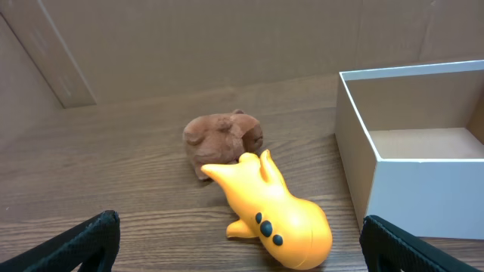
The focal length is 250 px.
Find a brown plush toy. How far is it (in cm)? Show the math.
Position in the image: (222, 135)
Edges: (187, 156), (254, 118)
Size in the image = √((254 − 187)² + (156 − 118)²) = 77 px
Physical size ≈ 10.5 cm
Distance from the camera = focal length × physical size / size in the image = 250 × 10.5 / 77 = 34.1 cm
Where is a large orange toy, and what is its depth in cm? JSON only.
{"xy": [283, 219], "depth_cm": 20.4}
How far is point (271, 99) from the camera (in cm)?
51.9
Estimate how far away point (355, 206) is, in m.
0.26
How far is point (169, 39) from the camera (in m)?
0.56
